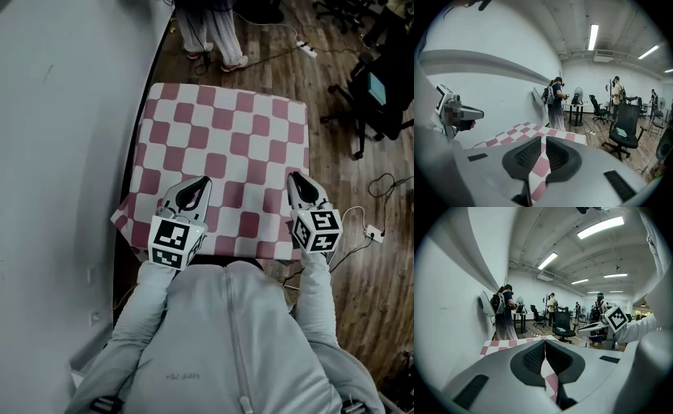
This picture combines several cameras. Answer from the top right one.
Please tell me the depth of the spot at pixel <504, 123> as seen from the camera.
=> Somewhere near 75.7 cm.
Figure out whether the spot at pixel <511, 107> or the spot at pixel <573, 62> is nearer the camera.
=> The spot at pixel <511, 107>, by the look of it.
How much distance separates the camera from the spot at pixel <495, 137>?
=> 35.6 cm or so.
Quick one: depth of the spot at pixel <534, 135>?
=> It's 42.1 cm away.
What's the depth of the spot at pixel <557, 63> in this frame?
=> The spot at pixel <557, 63> sits about 227.1 cm away.
